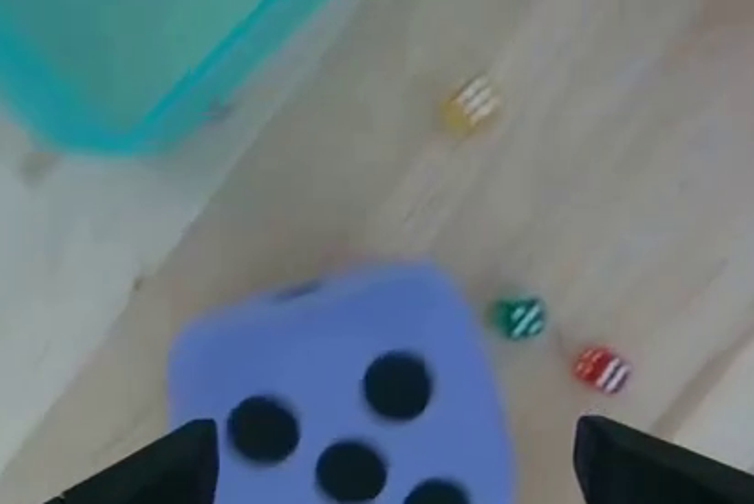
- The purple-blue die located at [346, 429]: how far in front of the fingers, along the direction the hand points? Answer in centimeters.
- 2.4 centimeters along the approach axis.
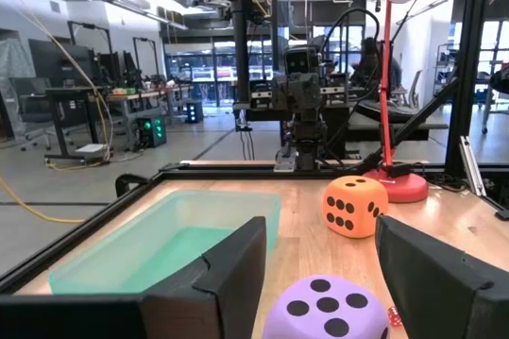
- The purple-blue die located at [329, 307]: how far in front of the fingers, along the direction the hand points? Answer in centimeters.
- 8.4 centimeters along the approach axis.
